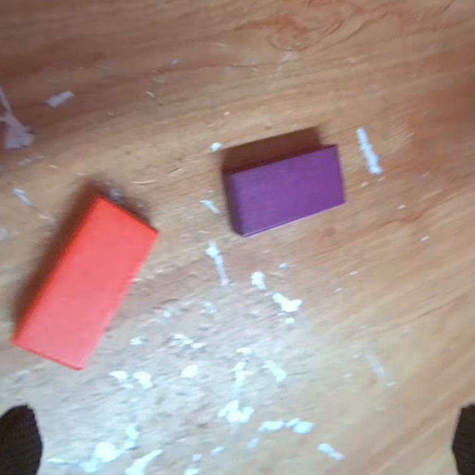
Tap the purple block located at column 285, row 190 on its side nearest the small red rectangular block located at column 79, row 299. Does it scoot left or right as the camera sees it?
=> right
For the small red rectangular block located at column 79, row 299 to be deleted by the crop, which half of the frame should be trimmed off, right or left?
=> left
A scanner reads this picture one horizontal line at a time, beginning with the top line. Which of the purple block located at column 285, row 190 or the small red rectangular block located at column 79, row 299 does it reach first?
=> the purple block
